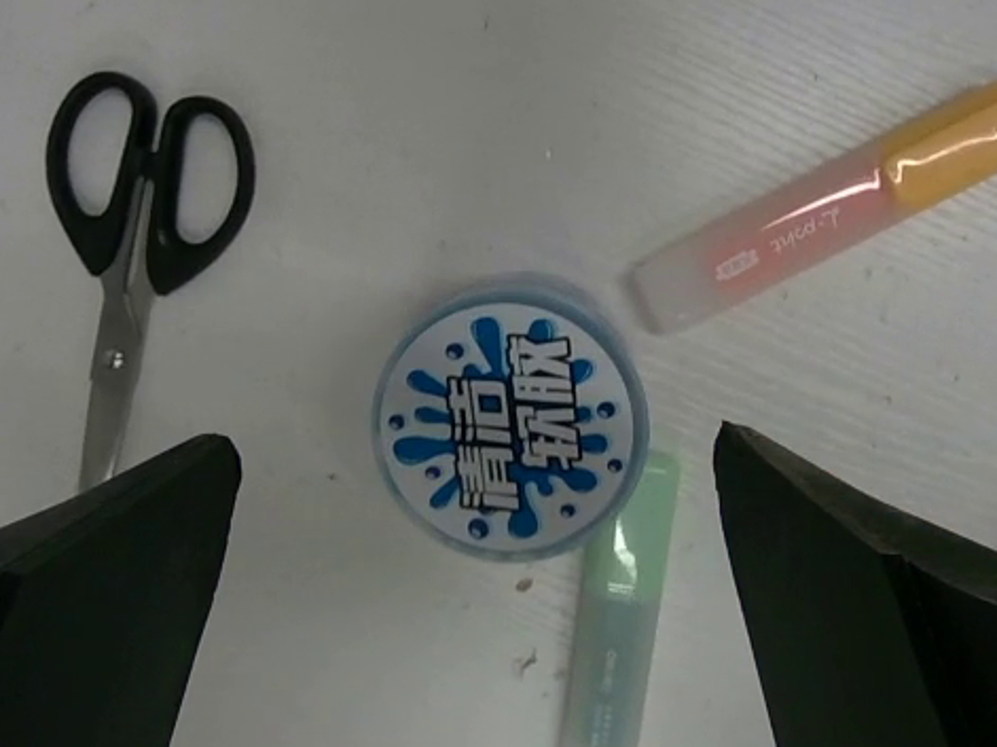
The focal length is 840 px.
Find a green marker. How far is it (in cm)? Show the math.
Location: (629, 555)
Edge pixels: (577, 620), (654, 631)
Size in pixels = √((654 - 577)² + (631 - 620)²) = 78 px
Real size ≈ 2.4 cm
Depth = focal length · real size / size in pixels = 840 · 2.4 / 78 = 25.8 cm
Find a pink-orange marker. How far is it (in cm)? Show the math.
Location: (976, 134)
Edge pixels: (818, 171), (855, 242)
Size in pixels = √((855 - 818)² + (242 - 171)²) = 80 px
Real size ≈ 2.3 cm
Depth = focal length · real size / size in pixels = 840 · 2.3 / 80 = 24.1 cm
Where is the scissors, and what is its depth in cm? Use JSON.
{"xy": [130, 244], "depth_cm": 25.4}
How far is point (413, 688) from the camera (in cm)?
27.4
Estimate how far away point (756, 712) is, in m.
0.268
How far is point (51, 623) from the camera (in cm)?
8.9
